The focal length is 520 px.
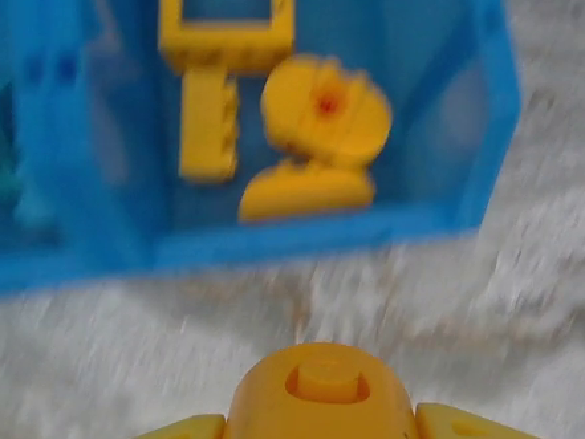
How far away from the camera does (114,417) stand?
261mm

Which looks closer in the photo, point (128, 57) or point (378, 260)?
point (128, 57)

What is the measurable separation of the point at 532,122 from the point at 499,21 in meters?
0.130

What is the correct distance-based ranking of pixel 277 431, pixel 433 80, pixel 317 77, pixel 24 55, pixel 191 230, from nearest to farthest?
pixel 277 431 < pixel 24 55 < pixel 433 80 < pixel 317 77 < pixel 191 230

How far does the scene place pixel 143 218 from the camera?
0.217m

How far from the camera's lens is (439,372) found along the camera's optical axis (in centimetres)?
26.5

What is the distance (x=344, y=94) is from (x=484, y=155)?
0.277 ft

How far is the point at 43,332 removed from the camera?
266 mm

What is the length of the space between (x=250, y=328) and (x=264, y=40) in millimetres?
143

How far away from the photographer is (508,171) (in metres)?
0.280

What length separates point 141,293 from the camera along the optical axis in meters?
0.269

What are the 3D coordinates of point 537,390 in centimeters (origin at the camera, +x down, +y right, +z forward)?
(9.0, 13.0, 26.4)

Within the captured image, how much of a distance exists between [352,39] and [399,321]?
0.154 metres

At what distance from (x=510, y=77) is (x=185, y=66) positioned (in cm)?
16.4

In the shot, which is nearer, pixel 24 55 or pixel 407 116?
pixel 24 55

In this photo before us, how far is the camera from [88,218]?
181 millimetres

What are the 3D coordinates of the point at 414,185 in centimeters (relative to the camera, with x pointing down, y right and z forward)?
(-1.7, 6.1, 25.9)

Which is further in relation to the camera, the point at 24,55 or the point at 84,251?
the point at 84,251

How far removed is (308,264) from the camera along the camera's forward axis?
0.893 ft

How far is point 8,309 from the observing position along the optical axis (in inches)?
10.54

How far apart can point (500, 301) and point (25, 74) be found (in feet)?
0.781

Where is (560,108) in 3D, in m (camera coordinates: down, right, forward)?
(-0.062, 0.150, 0.285)

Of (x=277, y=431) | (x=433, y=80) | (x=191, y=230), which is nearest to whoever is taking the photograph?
(x=277, y=431)
